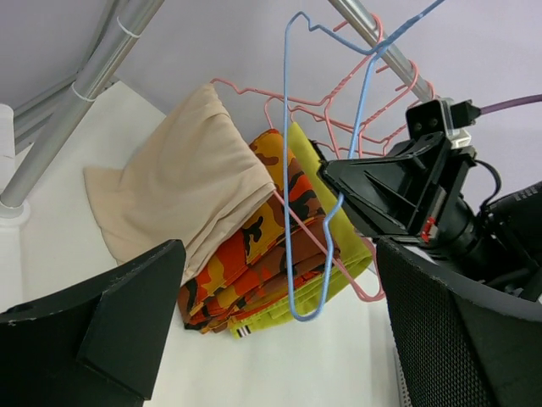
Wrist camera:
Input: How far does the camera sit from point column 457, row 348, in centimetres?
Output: 8
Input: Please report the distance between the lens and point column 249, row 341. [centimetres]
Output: 60
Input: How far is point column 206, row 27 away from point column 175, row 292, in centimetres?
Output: 67
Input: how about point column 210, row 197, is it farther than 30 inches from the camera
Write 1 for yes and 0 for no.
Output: 0
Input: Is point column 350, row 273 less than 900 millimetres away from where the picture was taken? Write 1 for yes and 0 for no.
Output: 1
